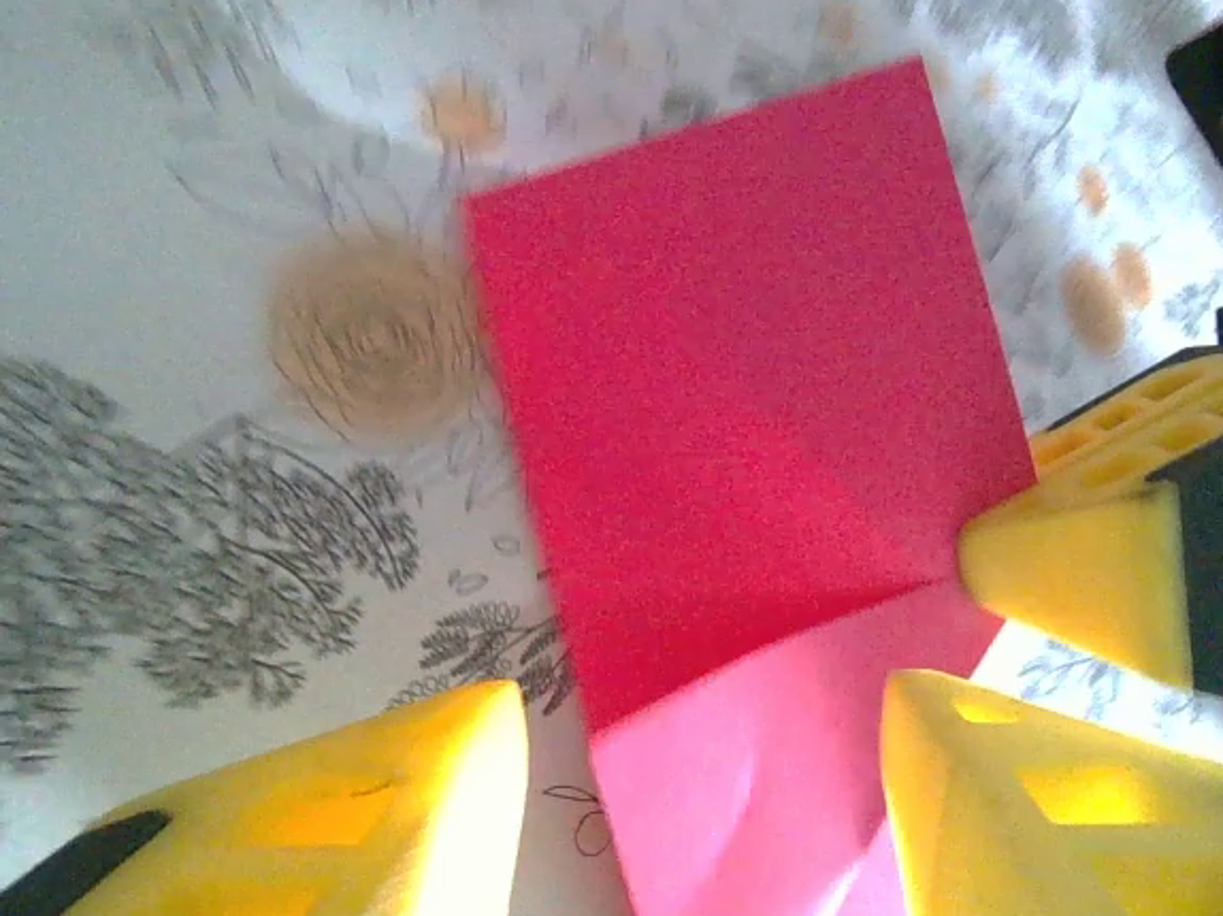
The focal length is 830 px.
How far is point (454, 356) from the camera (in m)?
0.166
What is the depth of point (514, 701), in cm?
9.0
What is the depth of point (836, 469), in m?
0.155
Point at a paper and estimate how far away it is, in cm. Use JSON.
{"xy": [751, 361], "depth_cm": 15.5}
